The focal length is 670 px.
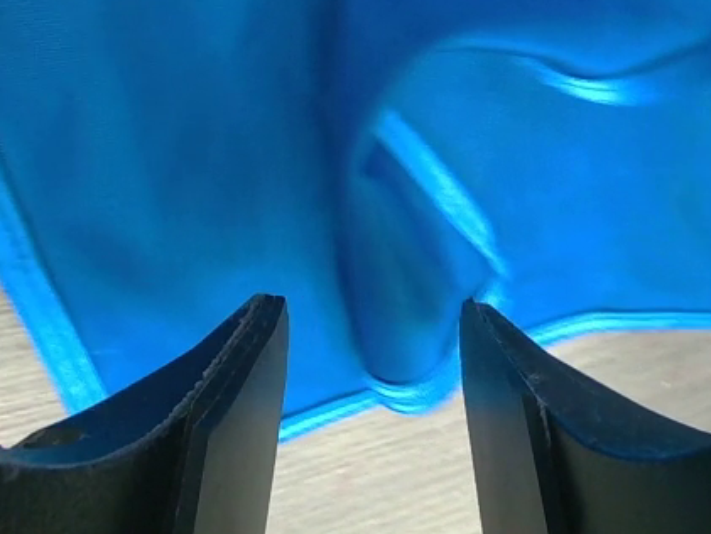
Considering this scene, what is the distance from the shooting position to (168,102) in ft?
0.439

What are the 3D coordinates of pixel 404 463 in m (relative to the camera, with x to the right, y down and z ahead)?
(0.018, 0.072, 0.246)

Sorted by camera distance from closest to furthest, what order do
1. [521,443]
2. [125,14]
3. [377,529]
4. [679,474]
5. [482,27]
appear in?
1. [679,474]
2. [521,443]
3. [125,14]
4. [482,27]
5. [377,529]

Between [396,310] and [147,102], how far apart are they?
90 mm

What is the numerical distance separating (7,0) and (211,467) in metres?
0.086

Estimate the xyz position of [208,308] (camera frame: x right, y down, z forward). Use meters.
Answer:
(-0.037, 0.010, 0.169)

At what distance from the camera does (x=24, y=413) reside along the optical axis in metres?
0.168

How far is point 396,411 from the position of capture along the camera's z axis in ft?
0.726

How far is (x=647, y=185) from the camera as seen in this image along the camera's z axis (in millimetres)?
204

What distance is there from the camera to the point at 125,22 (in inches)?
4.80

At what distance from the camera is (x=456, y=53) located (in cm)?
15.2

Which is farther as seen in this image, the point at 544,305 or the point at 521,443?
the point at 544,305

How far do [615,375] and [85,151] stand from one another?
22.0 cm

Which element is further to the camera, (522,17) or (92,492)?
(522,17)

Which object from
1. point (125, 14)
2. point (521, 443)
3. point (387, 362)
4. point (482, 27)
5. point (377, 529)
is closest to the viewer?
point (521, 443)

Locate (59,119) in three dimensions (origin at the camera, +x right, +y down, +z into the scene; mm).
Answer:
(-57, -28, 128)

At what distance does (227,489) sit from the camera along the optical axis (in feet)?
0.327

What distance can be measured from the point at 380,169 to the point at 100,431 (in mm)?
101

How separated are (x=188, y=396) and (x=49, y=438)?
0.064 ft

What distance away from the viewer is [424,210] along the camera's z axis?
0.575 ft

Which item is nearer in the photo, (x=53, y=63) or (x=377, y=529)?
(x=53, y=63)

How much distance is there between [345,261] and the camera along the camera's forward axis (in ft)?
0.577
